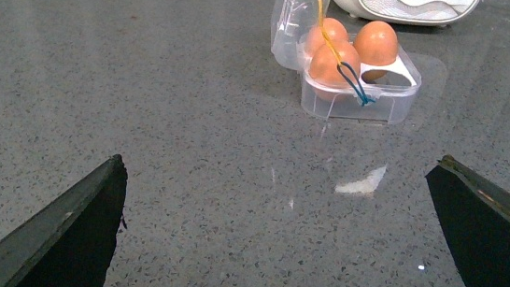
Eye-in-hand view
(1) Find: distance between gripper tips and the egg at pixel (376, 40). (Unit: cm) Digits only.
Solution: 27.1
